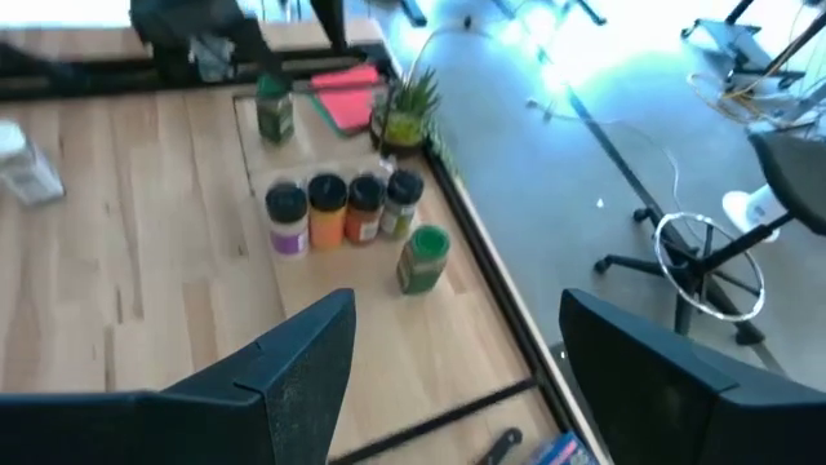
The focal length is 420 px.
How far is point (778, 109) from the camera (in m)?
2.64
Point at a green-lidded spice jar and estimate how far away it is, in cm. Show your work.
Location: (422, 260)
Endpoints: (401, 254), (444, 268)
Span in pixels = √((444 - 401)² + (268 - 254)²) = 45 px
True span ≈ 5.3 cm
Depth = focal length × true span / span in pixels = 420 × 5.3 / 45 = 49.5 cm
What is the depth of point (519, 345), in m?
0.59
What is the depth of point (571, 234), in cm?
176.7
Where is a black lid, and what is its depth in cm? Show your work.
Location: (328, 186)
Endpoints: (327, 173), (327, 211)
Span in pixels = 211 - 173 = 38 px
True span ≈ 4.4 cm
Depth = focal length × true span / span in pixels = 420 × 4.4 / 38 = 48.6 cm
